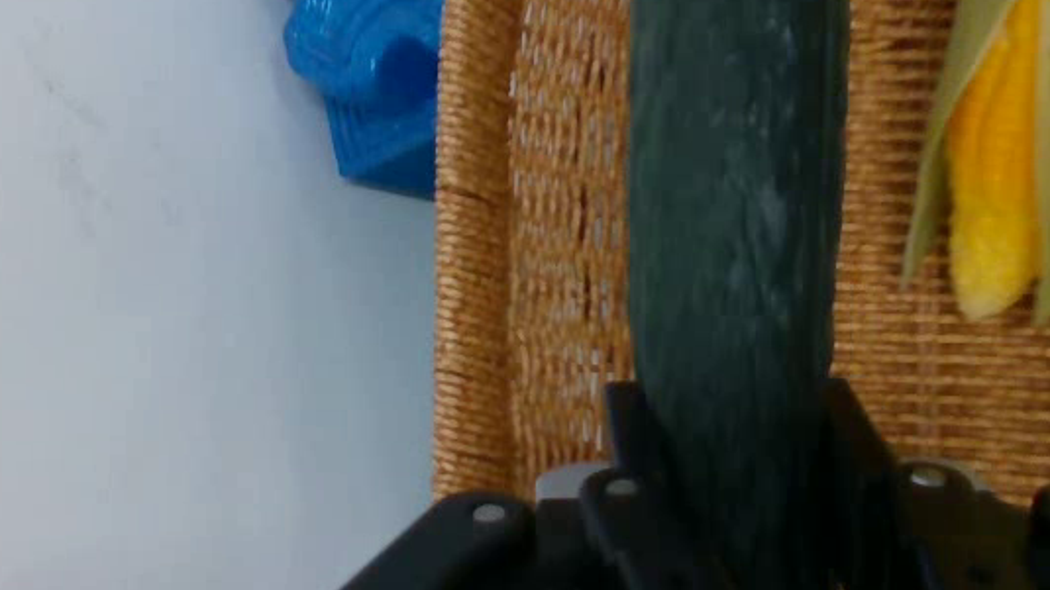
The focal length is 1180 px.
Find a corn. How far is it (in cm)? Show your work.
Position in the image: (1027, 102)
Edge pixels: (947, 139), (1035, 140)
Size in the image = √((1035 - 947)² + (140 - 139)²) = 88 px
Real size ≈ 1.9 cm
Distance = focal length × real size / size in the image = 1180 × 1.9 / 88 = 25.5 cm
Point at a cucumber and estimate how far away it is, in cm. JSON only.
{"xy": [736, 198], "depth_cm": 15.8}
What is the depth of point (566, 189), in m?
0.314
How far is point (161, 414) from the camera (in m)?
0.441
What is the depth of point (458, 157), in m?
0.292
